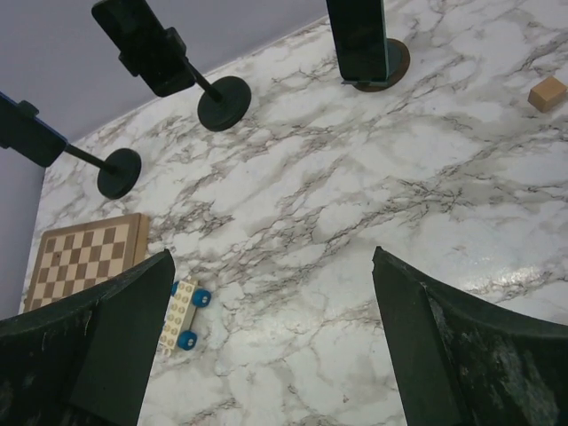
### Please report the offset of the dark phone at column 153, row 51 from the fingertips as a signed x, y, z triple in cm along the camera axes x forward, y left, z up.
(33.0, 17.9, 24.7)

